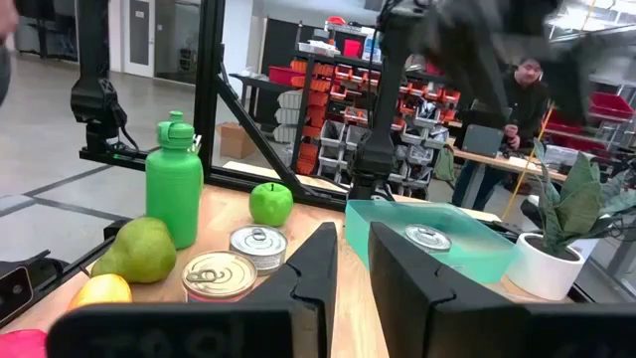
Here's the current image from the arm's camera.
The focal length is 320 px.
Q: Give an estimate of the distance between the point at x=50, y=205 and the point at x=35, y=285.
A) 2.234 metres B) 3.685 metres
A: A
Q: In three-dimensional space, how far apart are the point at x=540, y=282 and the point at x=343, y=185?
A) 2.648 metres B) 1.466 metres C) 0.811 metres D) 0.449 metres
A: D
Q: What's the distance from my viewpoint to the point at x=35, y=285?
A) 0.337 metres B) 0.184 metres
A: A
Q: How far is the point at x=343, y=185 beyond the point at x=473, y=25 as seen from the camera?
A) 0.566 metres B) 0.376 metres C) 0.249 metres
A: A
